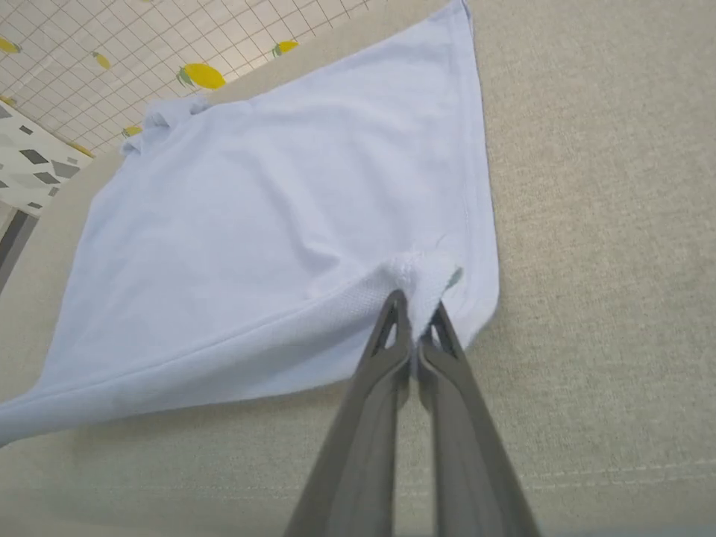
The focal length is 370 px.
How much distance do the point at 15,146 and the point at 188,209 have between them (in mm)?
1374

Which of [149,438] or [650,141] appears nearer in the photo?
[650,141]

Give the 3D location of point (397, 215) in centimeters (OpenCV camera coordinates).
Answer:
(2.6, -3.5, 24.2)

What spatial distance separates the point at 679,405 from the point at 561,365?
5.0 cm

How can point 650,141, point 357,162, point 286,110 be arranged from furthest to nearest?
1. point 286,110
2. point 357,162
3. point 650,141

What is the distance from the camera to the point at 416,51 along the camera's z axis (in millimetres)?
314

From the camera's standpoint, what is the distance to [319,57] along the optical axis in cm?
40.8

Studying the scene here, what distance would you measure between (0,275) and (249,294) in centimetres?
210.8

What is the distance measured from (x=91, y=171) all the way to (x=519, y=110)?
0.652m

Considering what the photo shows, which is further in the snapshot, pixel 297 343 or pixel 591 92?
pixel 591 92

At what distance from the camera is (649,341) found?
15.5cm

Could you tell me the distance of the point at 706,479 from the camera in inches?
5.21

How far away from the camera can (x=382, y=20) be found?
0.388m

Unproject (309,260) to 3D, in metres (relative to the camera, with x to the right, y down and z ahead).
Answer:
(-0.032, -0.005, 0.257)

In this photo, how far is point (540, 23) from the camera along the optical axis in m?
0.264

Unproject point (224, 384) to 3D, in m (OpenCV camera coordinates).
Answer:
(-0.071, 0.062, 0.206)

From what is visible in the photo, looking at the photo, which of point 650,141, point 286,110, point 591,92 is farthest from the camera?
point 286,110

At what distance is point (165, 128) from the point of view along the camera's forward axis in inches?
17.58

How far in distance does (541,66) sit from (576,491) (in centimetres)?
26.0

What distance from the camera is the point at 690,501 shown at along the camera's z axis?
13.4 cm

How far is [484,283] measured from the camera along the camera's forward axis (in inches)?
7.61

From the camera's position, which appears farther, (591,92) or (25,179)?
(25,179)

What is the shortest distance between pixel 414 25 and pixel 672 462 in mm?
368
